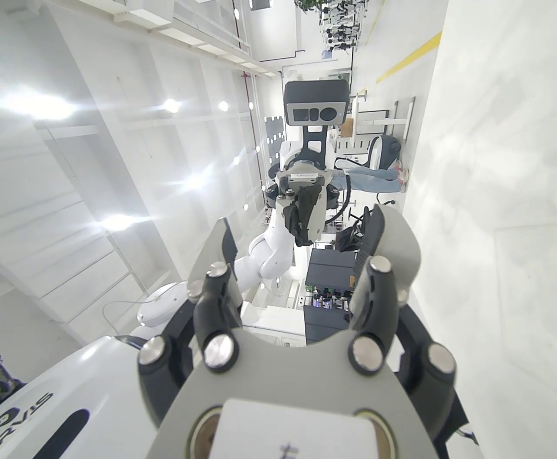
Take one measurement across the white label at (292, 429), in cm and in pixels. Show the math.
Physical size ≈ 3.7 cm
Edges: (217, 429), (374, 429)
Size in pixels = 374 − 217 = 157 px
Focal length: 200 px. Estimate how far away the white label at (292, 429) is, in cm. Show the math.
Distance from the camera = focal length × physical size ÷ size in pixels = 200 × 3.7 ÷ 157 = 4.7 cm
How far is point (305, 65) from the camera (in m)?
6.045
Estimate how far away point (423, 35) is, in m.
2.084
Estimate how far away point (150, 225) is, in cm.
409.6
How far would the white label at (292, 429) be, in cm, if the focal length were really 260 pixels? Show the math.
Distance from the camera = focal length × physical size ÷ size in pixels = 260 × 3.7 ÷ 157 = 6.1 cm
